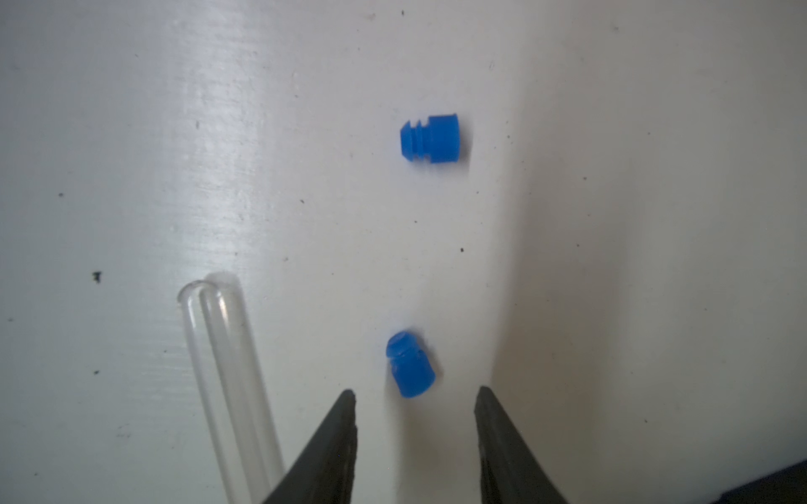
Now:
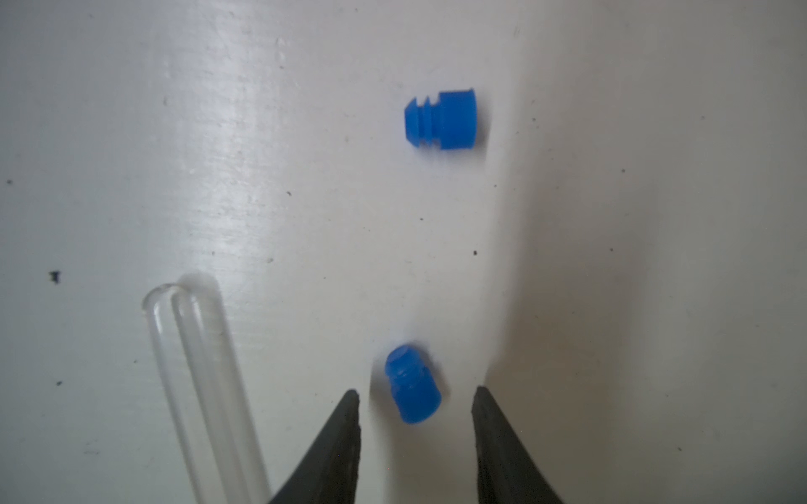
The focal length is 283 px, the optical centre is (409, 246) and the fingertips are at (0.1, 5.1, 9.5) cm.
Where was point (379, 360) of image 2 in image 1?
[381, 345]
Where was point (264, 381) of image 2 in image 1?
[279, 367]
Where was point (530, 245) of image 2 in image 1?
[510, 243]
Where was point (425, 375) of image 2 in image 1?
[420, 357]
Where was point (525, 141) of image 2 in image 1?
[502, 155]
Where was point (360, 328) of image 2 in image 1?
[364, 317]
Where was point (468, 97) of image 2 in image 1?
[452, 120]
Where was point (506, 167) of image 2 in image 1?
[487, 176]
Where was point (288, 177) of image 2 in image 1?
[301, 187]
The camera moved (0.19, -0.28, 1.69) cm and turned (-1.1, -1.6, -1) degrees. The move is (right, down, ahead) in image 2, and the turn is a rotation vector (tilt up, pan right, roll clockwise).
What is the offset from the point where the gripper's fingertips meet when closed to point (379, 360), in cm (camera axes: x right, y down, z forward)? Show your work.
Same point in image 1: (381, 345)
Lens distortion: small
Corrected for the turn = (381, 345) rotated by (1.1, 1.6, 1) degrees = (387, 338)
Shift in y = 338 - 360 = -22 px
Pixels from centre = 338 - 246 = 92 px
Depth = (focal length × move down - pixels from centre × move ahead) / shift = (283 × (-0.28) - 92 × 1.69) / (-22) = (-79.24 - 155.48) / (-22) = -234.72 / (-22) = 10.7 cm
Right of the camera ≈ -1.1 cm
Down from the camera ≈ 4.0 cm
From the fingertips = (right, down, depth) - fingertips = (-1.1, 4.0, 10.7) - (0.1, 5.1, 9.5) = (-1.2, -1.1, 1.2) cm
Would closing now pinch that exact spot? maybe
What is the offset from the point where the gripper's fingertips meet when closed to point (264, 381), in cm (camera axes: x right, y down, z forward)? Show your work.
Same point in image 1: (279, 367)
Lens distortion: small
Corrected for the turn = (279, 367) rotated by (1.1, 1.6, 1) degrees = (287, 357)
Shift in y = 357 - 381 = -24 px
Pixels from centre = 357 - 246 = 111 px
Depth = (focal length × move down - pixels from centre × move ahead) / shift = (283 × (-0.28) - 111 × 1.69) / (-24) = (-79.24 - 187.59) / (-24) = -266.83 / (-24) = 11.1 cm
Right of the camera ≈ -5.7 cm
Down from the camera ≈ 5.0 cm
From the fingertips = (right, down, depth) - fingertips = (-5.7, 5.0, 11.1) - (0.1, 5.1, 9.5) = (-5.8, -0.1, 1.6) cm
Would closing now pinch that exact spot? no
